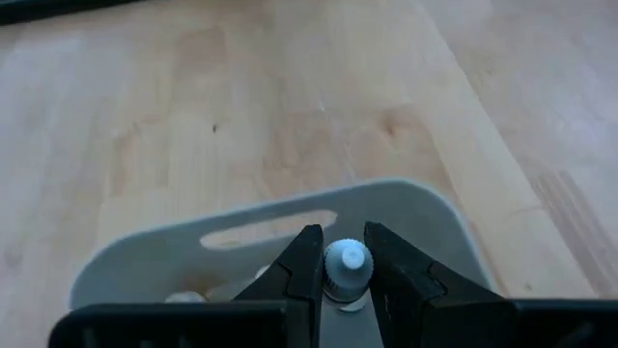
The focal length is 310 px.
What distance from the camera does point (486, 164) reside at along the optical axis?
196 millimetres

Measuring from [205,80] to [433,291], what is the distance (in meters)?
0.241

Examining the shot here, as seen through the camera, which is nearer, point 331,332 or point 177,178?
point 331,332

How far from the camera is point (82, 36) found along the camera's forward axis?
29.2cm

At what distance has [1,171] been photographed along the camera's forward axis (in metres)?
0.225

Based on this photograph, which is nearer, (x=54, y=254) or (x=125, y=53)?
(x=54, y=254)

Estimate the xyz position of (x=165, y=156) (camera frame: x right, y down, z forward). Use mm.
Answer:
(-103, -15, 219)

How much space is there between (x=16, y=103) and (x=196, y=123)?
0.162m

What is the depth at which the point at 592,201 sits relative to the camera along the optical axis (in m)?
0.179

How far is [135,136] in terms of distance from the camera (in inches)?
9.03

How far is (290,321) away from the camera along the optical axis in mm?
38

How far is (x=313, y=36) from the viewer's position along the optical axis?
0.265 m

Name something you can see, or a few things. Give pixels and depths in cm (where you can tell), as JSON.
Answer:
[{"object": "clear plastic tray", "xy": [406, 207]}, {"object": "pale wood table", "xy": [242, 97], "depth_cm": 23.9}, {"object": "small white-capped food coloring vial", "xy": [347, 268], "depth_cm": 8.0}]

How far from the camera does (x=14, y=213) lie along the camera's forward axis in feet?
0.680

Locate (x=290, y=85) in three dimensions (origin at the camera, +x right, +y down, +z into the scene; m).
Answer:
(-0.016, -0.071, 0.240)

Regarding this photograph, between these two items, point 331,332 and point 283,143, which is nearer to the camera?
point 331,332

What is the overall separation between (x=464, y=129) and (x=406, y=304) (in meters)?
0.174

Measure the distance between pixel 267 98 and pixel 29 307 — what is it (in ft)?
0.640
